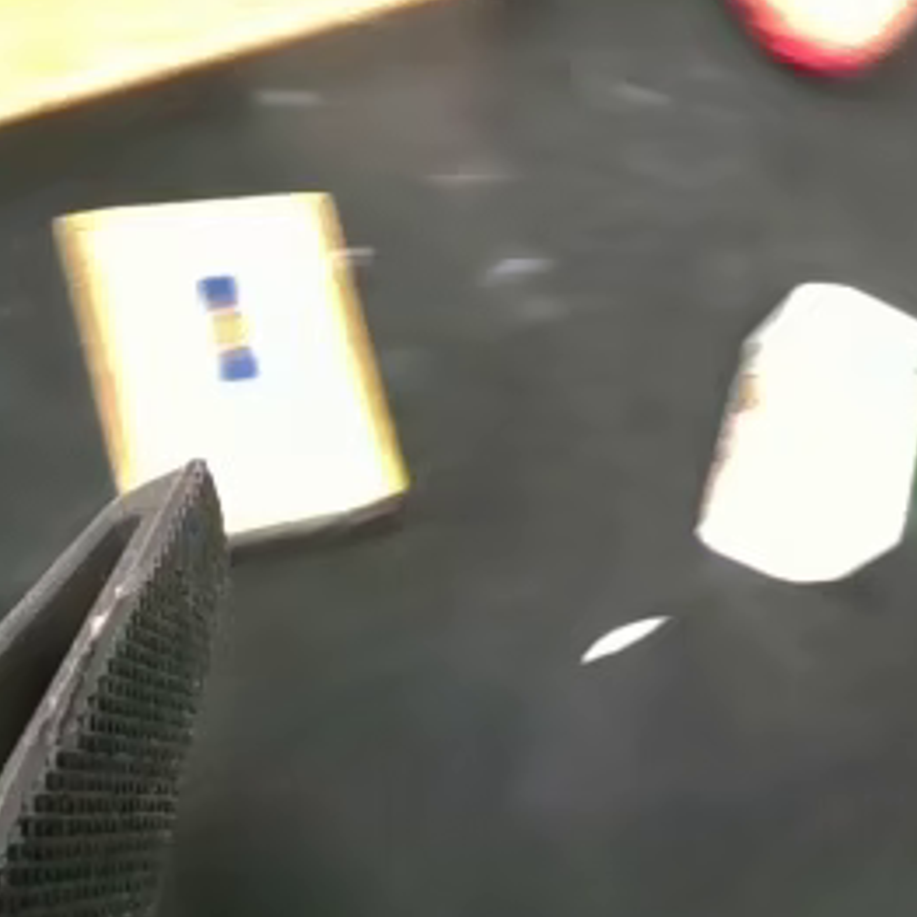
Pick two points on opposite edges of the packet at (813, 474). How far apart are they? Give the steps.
True size: about 9.3 cm
Endpoints: (786, 578), (862, 290)
Apparent size = sqrt((862 - 786)^2 + (578 - 290)^2) = 298 px
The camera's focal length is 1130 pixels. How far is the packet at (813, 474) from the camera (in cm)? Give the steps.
Distance from the camera = focal length * true size / apparent size = 1130 * 9.3 / 298 = 35.3 cm
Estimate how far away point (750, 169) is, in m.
0.410
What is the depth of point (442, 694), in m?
0.306
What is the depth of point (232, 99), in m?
0.349
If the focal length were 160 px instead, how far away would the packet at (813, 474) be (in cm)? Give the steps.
Distance from the camera = focal length * true size / apparent size = 160 * 9.3 / 298 = 5.0 cm
